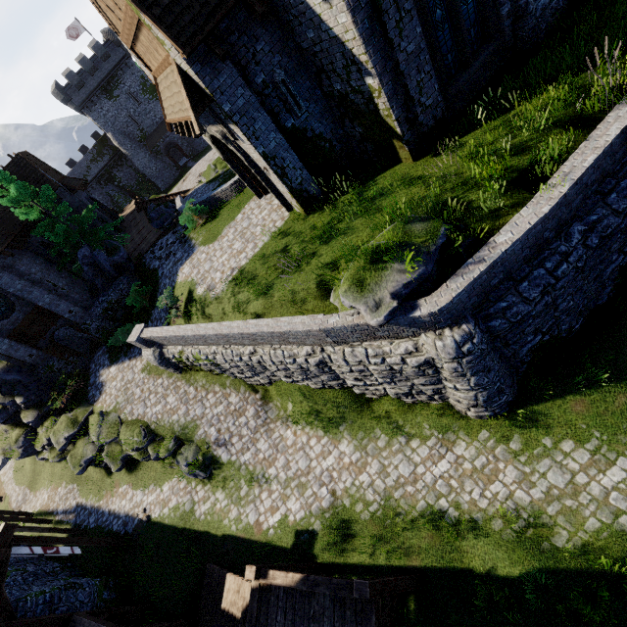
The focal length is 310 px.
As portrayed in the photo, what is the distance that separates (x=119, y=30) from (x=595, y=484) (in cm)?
1997

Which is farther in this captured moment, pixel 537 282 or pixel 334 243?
pixel 334 243

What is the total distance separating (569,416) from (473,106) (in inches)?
376

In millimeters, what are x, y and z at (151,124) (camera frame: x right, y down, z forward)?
(-24728, -28762, 47812)

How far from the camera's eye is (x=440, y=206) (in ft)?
26.1

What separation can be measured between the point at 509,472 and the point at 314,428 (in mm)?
6430

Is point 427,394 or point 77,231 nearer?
point 427,394

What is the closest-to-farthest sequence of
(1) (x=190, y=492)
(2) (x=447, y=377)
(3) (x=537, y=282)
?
(3) (x=537, y=282)
(2) (x=447, y=377)
(1) (x=190, y=492)

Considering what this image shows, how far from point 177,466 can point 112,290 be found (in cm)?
1252

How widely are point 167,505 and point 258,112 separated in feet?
54.8

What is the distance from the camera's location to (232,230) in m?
15.8

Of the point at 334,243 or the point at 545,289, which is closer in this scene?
the point at 545,289

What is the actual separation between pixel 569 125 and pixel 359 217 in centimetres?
569

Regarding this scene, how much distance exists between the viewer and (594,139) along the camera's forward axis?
7004 millimetres

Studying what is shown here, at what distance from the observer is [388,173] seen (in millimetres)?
10602

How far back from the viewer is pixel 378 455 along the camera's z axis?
34.8 ft

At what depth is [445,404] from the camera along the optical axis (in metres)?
9.81

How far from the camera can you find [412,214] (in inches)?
320

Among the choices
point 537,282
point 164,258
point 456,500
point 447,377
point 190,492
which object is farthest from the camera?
point 164,258

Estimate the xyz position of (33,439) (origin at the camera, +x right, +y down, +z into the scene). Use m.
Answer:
(-18.37, 8.27, 20.59)

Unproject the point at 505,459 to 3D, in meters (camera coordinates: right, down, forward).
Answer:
(5.36, 4.10, 8.78)

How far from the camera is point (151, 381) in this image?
17781 mm

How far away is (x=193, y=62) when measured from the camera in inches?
332
